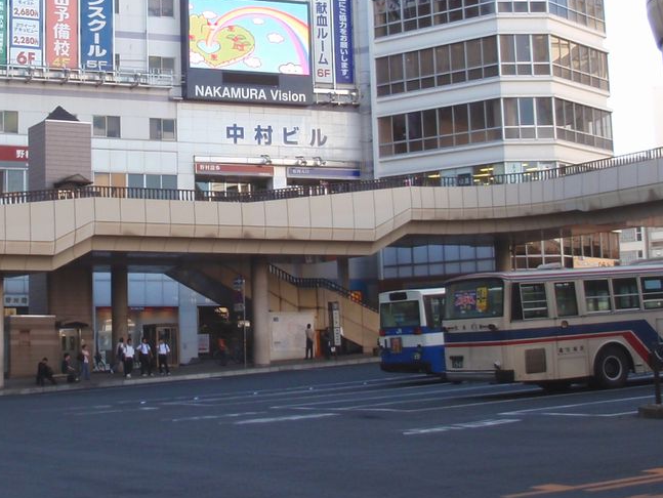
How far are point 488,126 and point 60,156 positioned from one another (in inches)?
929

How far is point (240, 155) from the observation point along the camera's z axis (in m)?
65.9

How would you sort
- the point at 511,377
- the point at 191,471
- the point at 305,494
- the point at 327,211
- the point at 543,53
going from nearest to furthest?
1. the point at 305,494
2. the point at 191,471
3. the point at 511,377
4. the point at 327,211
5. the point at 543,53

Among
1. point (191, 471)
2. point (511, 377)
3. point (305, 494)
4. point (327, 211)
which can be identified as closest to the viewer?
point (305, 494)

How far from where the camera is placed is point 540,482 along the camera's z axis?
14518mm

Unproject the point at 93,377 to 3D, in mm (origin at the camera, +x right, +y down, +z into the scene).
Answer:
(-9434, 5101, 49688)

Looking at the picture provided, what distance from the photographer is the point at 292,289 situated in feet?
184

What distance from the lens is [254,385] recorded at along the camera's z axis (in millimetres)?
41197

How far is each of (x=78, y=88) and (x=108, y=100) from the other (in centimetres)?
176

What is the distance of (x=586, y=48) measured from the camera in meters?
65.5

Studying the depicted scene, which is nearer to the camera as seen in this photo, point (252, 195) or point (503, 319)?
point (503, 319)

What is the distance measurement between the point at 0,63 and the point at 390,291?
88.3 ft

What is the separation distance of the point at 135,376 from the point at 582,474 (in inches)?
1474

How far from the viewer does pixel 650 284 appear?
3185 cm

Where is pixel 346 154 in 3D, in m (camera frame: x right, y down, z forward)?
(0.78, -5.14, 68.40)

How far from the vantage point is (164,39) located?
64.9 metres

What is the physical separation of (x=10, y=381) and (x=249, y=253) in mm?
10717

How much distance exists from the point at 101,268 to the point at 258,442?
1521 inches

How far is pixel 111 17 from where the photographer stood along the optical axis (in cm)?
6294

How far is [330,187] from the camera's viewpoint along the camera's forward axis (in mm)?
66093

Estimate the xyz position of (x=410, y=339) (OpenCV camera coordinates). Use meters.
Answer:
(2.37, 2.76, 39.57)

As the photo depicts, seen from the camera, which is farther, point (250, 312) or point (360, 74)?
point (360, 74)

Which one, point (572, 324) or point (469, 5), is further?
point (469, 5)
